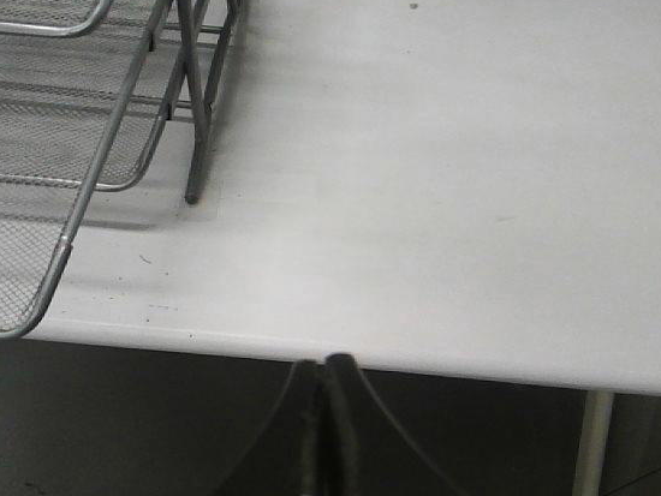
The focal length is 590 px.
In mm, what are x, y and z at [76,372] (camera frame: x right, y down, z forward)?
(-468, 230, 1089)

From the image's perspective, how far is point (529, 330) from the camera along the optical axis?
413 millimetres

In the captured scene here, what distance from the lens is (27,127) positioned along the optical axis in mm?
484

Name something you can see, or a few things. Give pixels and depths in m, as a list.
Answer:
- bench (478,208): 0.469 m

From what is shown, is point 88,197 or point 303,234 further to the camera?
point 303,234

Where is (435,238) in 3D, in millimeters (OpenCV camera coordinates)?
(80, -7, 452)

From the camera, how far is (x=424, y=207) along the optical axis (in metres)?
0.468

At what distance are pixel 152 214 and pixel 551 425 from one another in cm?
83.1

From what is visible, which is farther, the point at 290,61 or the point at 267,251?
the point at 290,61

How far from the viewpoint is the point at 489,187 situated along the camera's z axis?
1.579 ft

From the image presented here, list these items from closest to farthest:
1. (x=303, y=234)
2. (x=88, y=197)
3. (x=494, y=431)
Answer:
(x=88, y=197), (x=303, y=234), (x=494, y=431)

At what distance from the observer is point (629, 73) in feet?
1.844

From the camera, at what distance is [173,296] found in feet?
1.367

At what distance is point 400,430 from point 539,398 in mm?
937

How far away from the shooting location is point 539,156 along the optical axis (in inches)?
19.74

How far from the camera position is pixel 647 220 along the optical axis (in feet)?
1.541

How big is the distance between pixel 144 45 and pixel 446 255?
0.830ft
